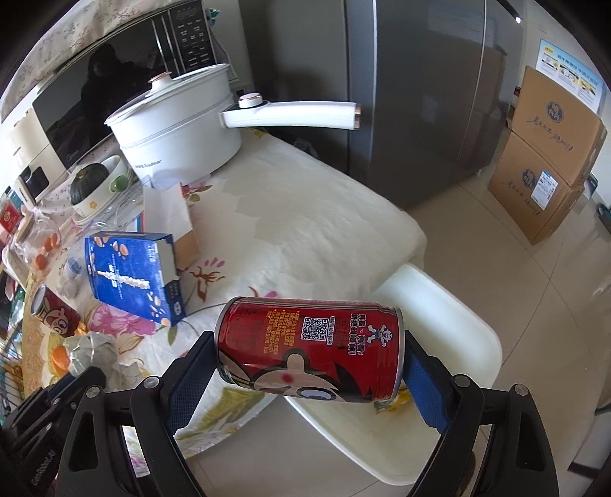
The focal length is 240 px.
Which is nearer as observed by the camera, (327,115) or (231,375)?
(231,375)

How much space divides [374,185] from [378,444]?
557 millimetres

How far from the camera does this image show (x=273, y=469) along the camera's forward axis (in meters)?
0.359

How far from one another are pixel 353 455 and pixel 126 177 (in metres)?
0.530

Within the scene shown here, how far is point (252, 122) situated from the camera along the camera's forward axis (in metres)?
0.293

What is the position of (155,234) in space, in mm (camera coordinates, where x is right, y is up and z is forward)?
(-144, 32, 188)

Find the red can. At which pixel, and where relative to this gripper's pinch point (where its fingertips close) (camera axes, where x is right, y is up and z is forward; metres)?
(309, 348), offset (0.000, 0.004, -0.035)

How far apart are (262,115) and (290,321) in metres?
0.305

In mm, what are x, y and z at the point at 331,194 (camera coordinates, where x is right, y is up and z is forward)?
(32, 100, 303)

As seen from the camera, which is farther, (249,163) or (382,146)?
(382,146)

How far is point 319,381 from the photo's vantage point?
3.61 inches

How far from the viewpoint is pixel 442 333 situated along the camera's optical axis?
0.301m

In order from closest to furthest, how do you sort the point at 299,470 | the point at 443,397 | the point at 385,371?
the point at 443,397, the point at 385,371, the point at 299,470

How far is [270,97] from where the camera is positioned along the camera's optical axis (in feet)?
2.037

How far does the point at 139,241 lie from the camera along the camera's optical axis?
178mm

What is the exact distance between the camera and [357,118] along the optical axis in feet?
0.850

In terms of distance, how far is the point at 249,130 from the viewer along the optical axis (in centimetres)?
44.1

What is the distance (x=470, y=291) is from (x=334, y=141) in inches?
20.58
